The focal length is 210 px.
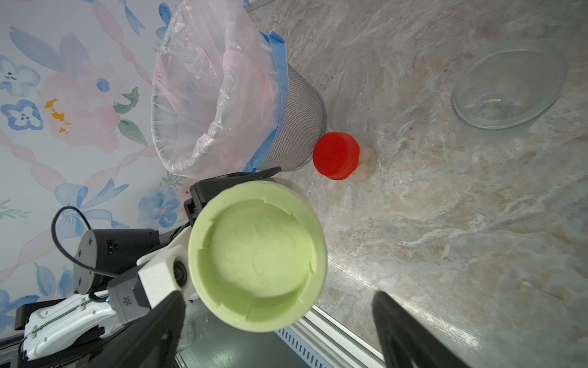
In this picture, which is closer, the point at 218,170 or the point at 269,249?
the point at 269,249

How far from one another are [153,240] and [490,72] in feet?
1.357

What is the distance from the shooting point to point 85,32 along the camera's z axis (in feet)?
1.679

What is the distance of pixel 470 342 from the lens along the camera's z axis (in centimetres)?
30.6

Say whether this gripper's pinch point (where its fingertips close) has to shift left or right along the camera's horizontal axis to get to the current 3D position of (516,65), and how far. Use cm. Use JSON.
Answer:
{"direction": "right", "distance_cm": 24.1}

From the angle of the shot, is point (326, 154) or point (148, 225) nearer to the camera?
point (326, 154)

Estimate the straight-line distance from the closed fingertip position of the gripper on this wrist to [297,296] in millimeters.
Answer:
18

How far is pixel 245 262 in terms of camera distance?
11.8 centimetres

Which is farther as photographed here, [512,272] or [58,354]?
[58,354]

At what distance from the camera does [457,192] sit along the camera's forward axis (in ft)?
1.056

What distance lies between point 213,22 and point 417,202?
1.502 feet

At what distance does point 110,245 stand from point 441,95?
496mm

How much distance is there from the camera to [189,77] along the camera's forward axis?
43.3cm

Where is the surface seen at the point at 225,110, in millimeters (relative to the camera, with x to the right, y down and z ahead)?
(-69, -84, 255)

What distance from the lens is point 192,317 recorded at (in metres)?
0.792

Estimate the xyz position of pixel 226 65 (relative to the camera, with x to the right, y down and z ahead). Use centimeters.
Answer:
(-6.5, -13.1, 24.4)

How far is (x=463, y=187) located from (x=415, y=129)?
0.114m

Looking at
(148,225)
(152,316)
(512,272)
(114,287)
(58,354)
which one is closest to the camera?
(152,316)

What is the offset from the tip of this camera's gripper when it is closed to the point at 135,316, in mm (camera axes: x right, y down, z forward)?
(-98, 31, 42)

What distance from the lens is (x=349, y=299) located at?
42.3 centimetres

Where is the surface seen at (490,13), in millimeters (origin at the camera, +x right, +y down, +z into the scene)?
(314, -237, 308)

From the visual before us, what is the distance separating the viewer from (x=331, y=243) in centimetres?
45.3

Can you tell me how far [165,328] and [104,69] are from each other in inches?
28.22

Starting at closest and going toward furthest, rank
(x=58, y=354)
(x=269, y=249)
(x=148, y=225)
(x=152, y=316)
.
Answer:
(x=152, y=316) < (x=269, y=249) < (x=58, y=354) < (x=148, y=225)

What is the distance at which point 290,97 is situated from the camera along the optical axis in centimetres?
36.1

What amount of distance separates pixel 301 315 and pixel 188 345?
944 mm

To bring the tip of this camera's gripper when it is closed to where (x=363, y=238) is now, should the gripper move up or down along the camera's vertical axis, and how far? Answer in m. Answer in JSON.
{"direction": "down", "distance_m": 0.051}
